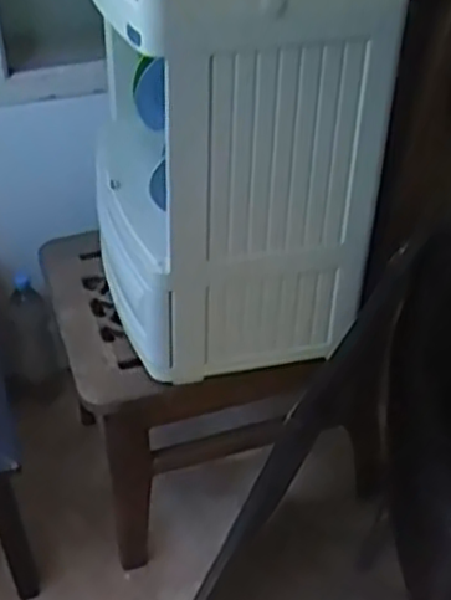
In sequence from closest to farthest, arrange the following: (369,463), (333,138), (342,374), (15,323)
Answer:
(333,138) < (342,374) < (369,463) < (15,323)

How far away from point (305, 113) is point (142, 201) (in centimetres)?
26.9

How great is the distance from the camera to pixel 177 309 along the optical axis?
4.002ft

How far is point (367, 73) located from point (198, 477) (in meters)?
0.832

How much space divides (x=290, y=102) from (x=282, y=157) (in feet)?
0.249

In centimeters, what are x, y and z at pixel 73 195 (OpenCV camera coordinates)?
(-28.6, -19.7, 161.3)

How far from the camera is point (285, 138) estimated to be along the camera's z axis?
1097 millimetres

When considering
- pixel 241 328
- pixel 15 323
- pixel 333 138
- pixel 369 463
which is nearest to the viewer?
pixel 333 138

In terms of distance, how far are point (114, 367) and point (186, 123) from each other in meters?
0.438

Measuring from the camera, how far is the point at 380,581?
1465 millimetres

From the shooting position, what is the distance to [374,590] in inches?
57.98

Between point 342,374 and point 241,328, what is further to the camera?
point 342,374

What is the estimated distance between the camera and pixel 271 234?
3.831 ft

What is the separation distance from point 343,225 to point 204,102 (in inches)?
10.95

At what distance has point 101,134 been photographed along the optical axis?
148.4cm

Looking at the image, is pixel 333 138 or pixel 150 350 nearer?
pixel 333 138

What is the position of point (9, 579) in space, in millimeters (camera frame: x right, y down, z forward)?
(-379, 491, 1490)

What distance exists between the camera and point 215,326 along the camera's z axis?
124.7 cm

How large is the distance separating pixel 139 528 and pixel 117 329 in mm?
349

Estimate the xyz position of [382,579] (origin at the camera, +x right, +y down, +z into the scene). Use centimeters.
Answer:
(26.3, 47.1, 146.4)

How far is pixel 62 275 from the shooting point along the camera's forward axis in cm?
150.2

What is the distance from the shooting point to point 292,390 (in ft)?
4.704
